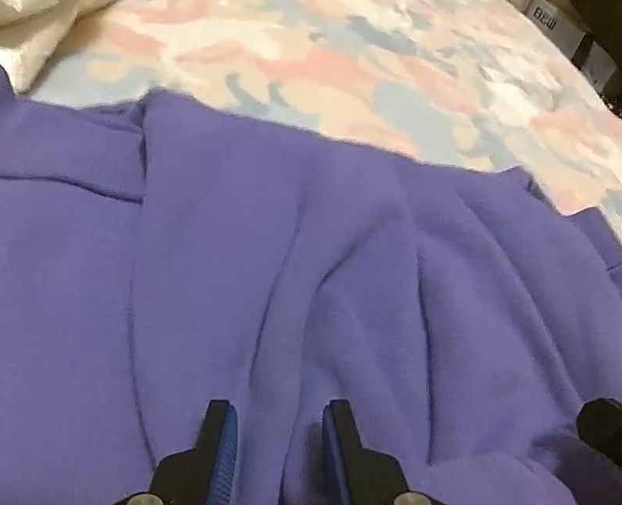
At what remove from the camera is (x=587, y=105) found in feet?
2.15

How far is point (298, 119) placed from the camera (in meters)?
0.34

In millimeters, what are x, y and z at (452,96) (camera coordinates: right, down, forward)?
(147, -162, 469)

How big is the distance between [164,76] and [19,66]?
0.349 ft

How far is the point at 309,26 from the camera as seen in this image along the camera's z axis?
0.46 meters

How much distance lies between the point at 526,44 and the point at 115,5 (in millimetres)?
691

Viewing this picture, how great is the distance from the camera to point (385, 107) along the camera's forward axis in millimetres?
397

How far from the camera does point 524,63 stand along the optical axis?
0.67m

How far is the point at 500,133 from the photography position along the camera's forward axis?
1.496 ft

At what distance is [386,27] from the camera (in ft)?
1.77

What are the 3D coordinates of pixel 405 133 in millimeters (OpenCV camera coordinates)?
(77, -97, 380)

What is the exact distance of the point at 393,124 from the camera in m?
0.38

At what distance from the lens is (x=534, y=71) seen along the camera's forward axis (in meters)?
0.66

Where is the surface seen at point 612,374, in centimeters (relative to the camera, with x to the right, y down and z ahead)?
(14.3, 5.5, 19.1)
